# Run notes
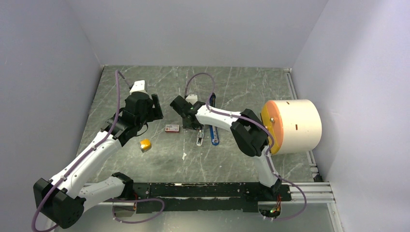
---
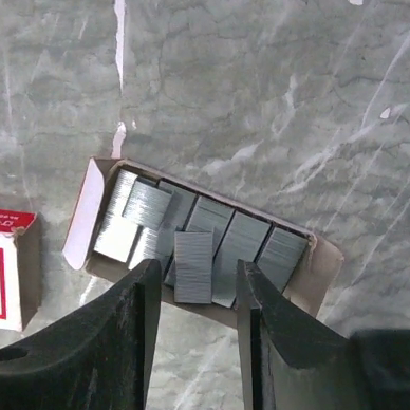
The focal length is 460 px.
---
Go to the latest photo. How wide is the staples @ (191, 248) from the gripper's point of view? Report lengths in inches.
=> 0.5
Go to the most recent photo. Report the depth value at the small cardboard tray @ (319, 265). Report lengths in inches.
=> 6.2
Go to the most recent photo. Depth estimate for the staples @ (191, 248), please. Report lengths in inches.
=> 6.1
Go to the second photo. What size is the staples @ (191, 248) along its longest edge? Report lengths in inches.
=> 1.0
